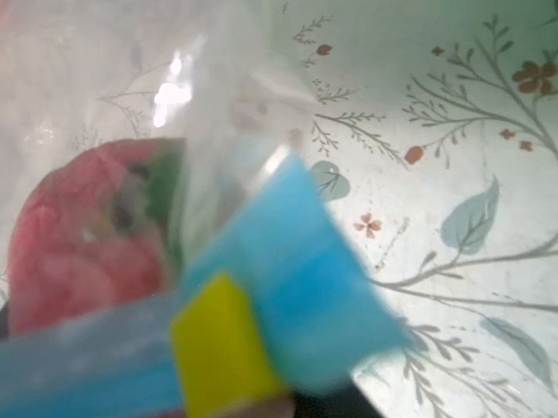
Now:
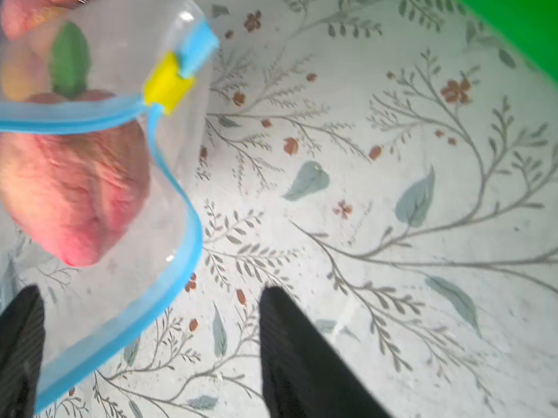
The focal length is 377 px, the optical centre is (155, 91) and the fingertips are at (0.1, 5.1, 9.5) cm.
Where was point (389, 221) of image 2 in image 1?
[432, 244]
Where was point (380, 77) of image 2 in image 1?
[423, 53]
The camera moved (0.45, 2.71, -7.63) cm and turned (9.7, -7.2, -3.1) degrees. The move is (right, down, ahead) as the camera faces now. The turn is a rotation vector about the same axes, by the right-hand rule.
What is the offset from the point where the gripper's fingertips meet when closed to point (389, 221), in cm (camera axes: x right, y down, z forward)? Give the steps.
Match in image 1: (432, 244)
Lens distortion: small
Without the rotation = (432, 244) rotated by (-9.7, 7.2, 3.1) degrees = (535, 369)
Parallax in y = 369 - 221 = 148 px
Pixels from centre = 369 - 91 = 278 px
Depth = (focal length * move down - pixels from centre * move ahead) / parallax = (377 * 2.71 - 278 * (-7.63)) / 148 = (1021.67 - (-2121.14)) / 148 = 3142.81 / 148 = 21.2 cm
Right of the camera ≈ 13.2 cm
Down from the camera ≈ 6.8 cm
Offset = (right, down, depth) - fingertips = (13.2, 6.8, 21.2) - (0.1, 5.1, 9.5) = (13.1, 1.7, 11.7) cm
If I closed now, would that point be between the fingertips? no
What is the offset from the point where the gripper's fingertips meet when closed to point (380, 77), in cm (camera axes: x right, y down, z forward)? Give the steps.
Match in image 1: (423, 53)
Lens distortion: small
Without the rotation = (423, 53) rotated by (-9.7, 7.2, 3.1) degrees = (502, 134)
Parallax in x = 502 - 380 = 122 px
Pixels from centre = 502 - 155 = 347 px
Depth = (focal length * move right - pixels from centre * move ahead) / parallax = (377 * 0.45 - 347 * (-7.63)) / 122 = (169.65 - (-2647.61)) / 122 = 2817.26 / 122 = 23.1 cm
Right of the camera = (x - centre x) * depth / focal length = (380 - 155) * 23.1 / 377 = 13.8 cm
Down from the camera = (y - centre y) * depth / focal length = (77 - 91) * 23.1 / 377 = -0.9 cm
Offset = (right, down, depth) - fingertips = (13.8, -0.9, 23.1) - (0.1, 5.1, 9.5) = (13.7, -6.0, 13.6) cm
If I closed now, would that point be between the fingertips? no
